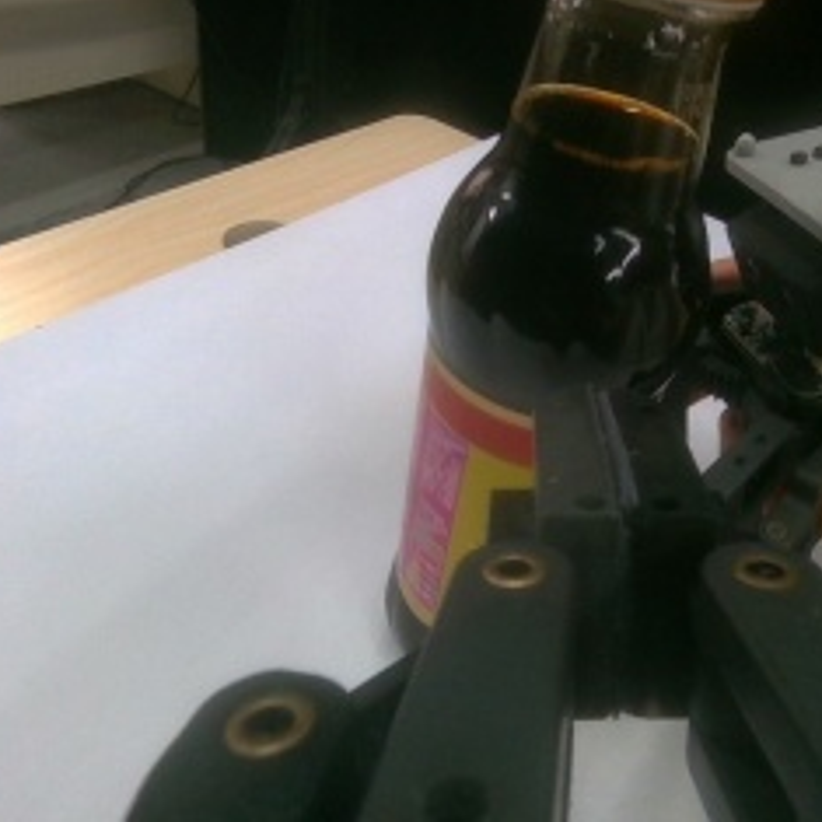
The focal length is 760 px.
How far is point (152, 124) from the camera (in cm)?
191.5
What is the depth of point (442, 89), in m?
1.147
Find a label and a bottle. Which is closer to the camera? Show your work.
Label: pixel (473, 435), depth ≈ 17.8 cm
Bottle: pixel (568, 274), depth ≈ 15.1 cm
Comparison: 15.1 < 17.8
Closer: bottle
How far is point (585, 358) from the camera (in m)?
0.158
